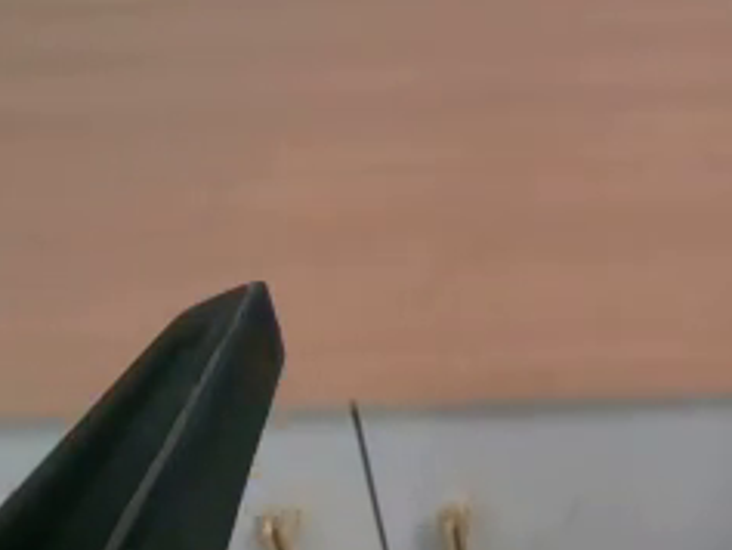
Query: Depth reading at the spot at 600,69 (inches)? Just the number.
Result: 25.2
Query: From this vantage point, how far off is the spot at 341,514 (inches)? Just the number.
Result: 17.9
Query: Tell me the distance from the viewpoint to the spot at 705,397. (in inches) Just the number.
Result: 14.6
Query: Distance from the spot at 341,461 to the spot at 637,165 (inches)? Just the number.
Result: 8.9
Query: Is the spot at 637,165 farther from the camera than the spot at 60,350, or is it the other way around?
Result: spot at 637,165
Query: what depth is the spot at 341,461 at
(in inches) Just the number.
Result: 17.0
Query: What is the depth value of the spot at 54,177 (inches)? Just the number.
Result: 23.4
